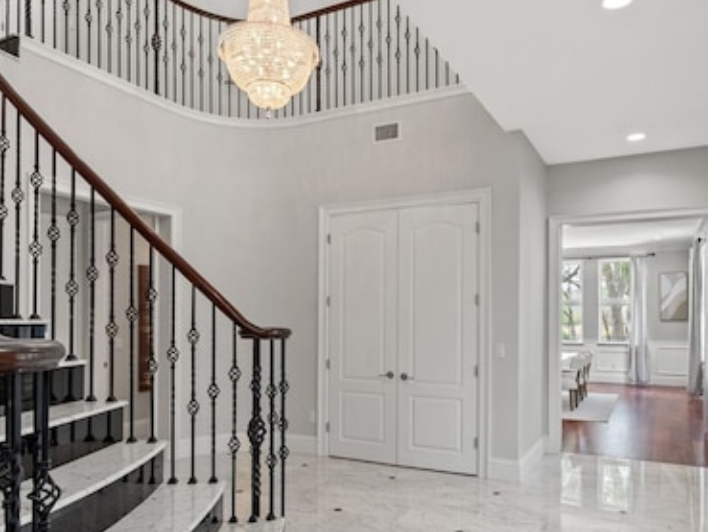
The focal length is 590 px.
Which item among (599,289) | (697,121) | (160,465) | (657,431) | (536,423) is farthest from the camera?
(599,289)

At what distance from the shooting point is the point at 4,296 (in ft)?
10.2

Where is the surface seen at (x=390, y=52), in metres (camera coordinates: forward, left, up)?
(6.22, -0.38, 2.15)

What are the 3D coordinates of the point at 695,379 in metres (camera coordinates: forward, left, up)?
(9.67, -5.81, -1.94)

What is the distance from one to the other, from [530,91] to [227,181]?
314 cm

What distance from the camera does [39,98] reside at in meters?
4.57

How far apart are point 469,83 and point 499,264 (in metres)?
1.61

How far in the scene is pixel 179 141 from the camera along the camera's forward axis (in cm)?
567

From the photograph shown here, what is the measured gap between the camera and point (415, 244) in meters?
5.31

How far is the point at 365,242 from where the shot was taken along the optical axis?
555 centimetres

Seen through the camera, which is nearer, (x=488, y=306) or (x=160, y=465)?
(x=160, y=465)

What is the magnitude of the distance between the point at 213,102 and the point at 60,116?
2.47 m

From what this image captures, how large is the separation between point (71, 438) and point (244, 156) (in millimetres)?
3934

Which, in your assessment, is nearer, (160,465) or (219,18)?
(160,465)

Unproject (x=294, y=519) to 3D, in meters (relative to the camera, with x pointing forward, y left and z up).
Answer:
(3.89, 0.40, -1.73)

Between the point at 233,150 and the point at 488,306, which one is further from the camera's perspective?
the point at 233,150

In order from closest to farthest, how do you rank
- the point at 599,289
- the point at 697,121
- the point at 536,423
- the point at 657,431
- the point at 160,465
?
1. the point at 160,465
2. the point at 697,121
3. the point at 536,423
4. the point at 657,431
5. the point at 599,289

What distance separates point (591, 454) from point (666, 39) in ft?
13.2

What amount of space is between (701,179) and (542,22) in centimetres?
298

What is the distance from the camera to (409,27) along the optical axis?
615cm

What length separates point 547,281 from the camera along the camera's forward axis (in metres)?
5.83

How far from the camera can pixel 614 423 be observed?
741cm

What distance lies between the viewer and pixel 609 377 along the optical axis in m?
12.4
